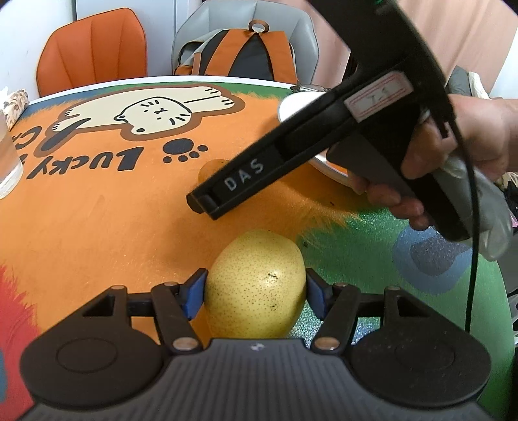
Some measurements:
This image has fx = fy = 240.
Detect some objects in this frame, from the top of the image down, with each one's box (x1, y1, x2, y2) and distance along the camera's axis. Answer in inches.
- gray chair: [172, 0, 319, 84], 22.9 in
- orange and black backpack: [174, 20, 298, 84], 22.5 in
- white bowl: [277, 91, 350, 186], 11.5 in

